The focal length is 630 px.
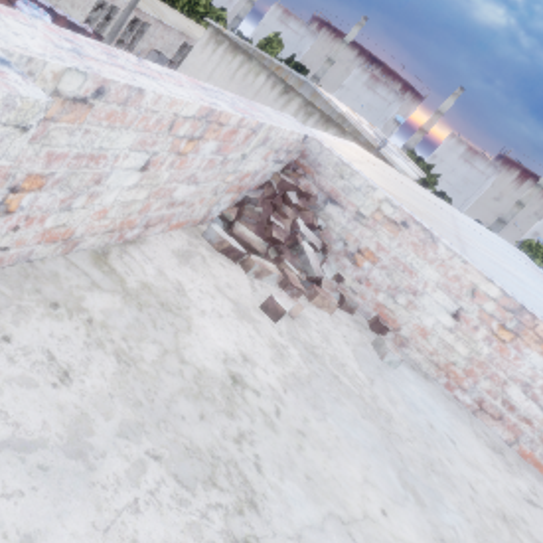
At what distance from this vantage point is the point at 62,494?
1567 millimetres

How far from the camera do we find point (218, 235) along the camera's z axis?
3.91 metres

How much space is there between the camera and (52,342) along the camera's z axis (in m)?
2.00

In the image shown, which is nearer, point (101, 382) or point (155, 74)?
point (101, 382)

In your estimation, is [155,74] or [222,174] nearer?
[155,74]

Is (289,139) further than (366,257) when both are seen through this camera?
No

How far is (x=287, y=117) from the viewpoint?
15.9 ft

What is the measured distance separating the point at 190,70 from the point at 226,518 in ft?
145

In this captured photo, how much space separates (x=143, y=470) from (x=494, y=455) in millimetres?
3280

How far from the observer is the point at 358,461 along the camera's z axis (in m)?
3.01

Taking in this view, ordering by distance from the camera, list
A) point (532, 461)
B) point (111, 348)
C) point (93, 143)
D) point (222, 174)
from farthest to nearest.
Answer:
point (532, 461)
point (222, 174)
point (111, 348)
point (93, 143)

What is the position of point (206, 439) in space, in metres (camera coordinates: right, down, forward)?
(-0.24, 0.57, 2.24)

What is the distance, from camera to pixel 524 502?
4.23 meters

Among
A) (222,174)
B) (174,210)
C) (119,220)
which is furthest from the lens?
(222,174)

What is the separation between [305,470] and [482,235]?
16.7 metres

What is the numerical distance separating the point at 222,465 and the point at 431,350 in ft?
10.2

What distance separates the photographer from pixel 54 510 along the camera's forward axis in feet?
4.96

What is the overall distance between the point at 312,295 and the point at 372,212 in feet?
3.10

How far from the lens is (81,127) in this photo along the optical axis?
1.83 m

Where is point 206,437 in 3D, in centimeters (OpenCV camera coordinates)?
(-24, 57, 225)

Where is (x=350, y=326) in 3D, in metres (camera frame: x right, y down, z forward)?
(0.50, 0.36, 4.65)

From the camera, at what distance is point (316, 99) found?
41.6 meters

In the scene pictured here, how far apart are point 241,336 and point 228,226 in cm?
134
